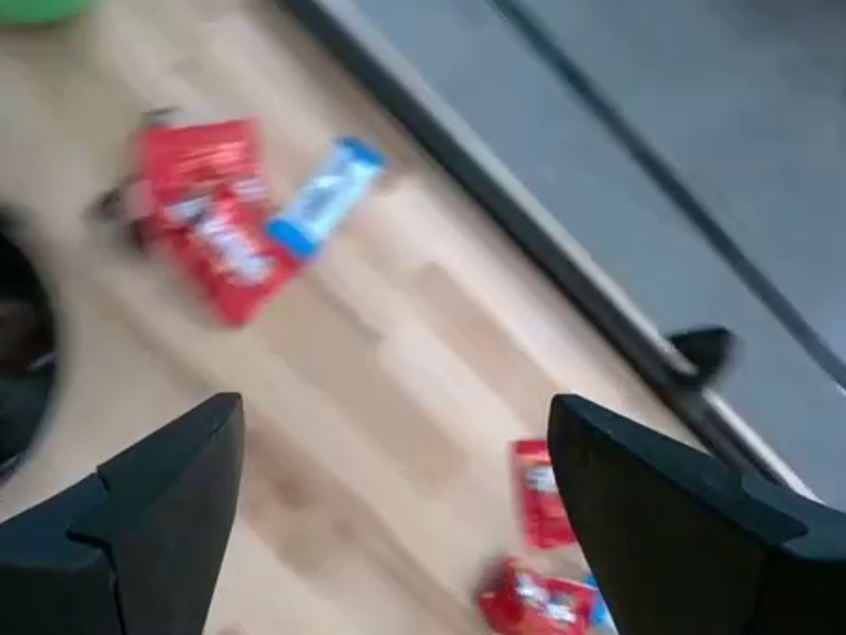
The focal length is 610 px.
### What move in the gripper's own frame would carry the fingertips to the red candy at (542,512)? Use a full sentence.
Measured from the fingertips in the gripper frame, the red candy at (542,512) lies 4.5 inches to the right, 8.2 inches down and 9.6 inches forward.

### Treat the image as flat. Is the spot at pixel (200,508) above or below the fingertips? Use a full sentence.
In the image, the spot at pixel (200,508) is below the fingertips.

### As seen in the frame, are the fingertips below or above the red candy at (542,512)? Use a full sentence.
In the frame, the fingertips are above the red candy at (542,512).

